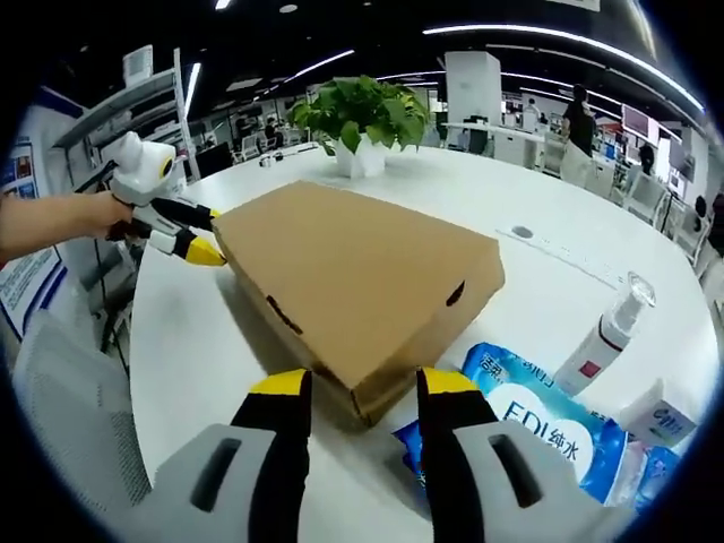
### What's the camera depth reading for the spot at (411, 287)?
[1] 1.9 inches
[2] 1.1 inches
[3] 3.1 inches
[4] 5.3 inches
[4] 5.3 inches

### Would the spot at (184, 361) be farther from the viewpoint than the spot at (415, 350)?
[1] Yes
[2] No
[1] Yes

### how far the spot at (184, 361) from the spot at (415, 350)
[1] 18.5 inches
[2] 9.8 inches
[2] 9.8 inches

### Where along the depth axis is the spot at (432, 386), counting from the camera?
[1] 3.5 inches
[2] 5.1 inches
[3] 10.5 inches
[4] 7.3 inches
[1] 3.5 inches

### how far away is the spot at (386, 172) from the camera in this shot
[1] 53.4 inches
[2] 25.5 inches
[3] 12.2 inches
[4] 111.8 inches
[2] 25.5 inches

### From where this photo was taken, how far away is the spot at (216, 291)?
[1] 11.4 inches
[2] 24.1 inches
[1] 11.4 inches

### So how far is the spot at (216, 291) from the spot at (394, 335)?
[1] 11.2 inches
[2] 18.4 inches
[1] 11.2 inches

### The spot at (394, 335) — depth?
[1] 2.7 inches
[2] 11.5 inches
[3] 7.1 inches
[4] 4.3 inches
[4] 4.3 inches

